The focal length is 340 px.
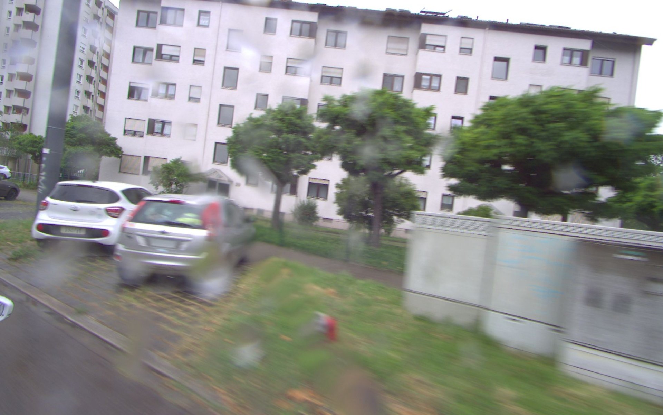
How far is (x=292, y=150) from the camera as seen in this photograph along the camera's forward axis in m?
12.9

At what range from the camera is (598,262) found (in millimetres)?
3629

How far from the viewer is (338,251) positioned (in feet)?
34.7

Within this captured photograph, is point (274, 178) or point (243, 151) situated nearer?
point (243, 151)

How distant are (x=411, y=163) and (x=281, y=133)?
5.34 metres

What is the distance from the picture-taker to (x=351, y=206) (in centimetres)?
1394

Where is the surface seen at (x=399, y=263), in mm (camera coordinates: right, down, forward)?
(1880, 1276, 9730)

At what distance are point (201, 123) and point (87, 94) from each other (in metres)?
54.0

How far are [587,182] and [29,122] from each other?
75024mm

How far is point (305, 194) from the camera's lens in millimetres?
25970

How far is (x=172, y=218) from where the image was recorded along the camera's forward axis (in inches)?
202

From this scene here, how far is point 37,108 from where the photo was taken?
185 feet

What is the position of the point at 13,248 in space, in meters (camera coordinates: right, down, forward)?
(-6.41, 0.60, 6.85)

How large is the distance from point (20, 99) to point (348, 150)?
229 ft

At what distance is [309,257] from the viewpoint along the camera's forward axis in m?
9.72

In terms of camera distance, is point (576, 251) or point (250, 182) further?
point (250, 182)

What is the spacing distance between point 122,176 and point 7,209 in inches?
574

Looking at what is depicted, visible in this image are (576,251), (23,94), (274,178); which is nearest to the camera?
(576,251)

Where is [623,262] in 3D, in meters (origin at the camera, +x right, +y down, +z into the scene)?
(3.01, 0.45, 3.53)

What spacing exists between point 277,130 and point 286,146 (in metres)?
0.65

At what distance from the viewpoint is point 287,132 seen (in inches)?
502

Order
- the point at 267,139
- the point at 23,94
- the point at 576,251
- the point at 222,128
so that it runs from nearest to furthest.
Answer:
1. the point at 576,251
2. the point at 267,139
3. the point at 222,128
4. the point at 23,94

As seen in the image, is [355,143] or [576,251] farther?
[355,143]
